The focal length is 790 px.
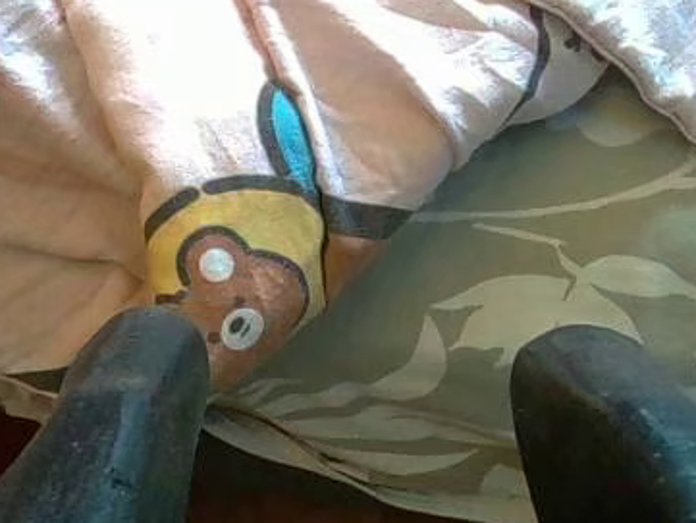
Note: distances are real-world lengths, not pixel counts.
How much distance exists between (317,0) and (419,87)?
0.127 ft

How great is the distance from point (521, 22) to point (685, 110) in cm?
6.3

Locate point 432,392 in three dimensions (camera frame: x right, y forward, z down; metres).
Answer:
(0.033, 0.307, 0.052)

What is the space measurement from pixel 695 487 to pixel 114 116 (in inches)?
7.30

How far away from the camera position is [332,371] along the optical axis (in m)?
0.31

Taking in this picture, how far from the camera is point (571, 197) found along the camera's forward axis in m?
0.27

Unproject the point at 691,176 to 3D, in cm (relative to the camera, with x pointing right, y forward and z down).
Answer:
(11.4, 26.7, -2.8)

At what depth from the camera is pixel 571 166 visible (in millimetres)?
271

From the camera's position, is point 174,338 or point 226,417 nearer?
point 174,338

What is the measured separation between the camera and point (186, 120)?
21.5 cm

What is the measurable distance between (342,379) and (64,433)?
0.25 meters

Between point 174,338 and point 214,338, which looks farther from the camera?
point 214,338

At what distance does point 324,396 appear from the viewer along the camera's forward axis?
1.069ft

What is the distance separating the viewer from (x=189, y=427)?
0.09 metres

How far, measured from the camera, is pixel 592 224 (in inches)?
10.73

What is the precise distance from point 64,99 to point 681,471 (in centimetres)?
19.7

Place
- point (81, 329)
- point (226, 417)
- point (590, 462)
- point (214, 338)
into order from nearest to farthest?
point (590, 462), point (214, 338), point (81, 329), point (226, 417)

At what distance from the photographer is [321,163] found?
22.2cm

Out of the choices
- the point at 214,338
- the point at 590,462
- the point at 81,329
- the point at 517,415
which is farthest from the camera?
the point at 81,329

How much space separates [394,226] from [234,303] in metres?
0.06

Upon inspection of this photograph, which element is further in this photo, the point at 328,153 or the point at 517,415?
the point at 328,153

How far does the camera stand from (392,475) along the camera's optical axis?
0.40m

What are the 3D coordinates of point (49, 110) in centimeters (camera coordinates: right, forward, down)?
(-8.5, 21.8, -4.3)
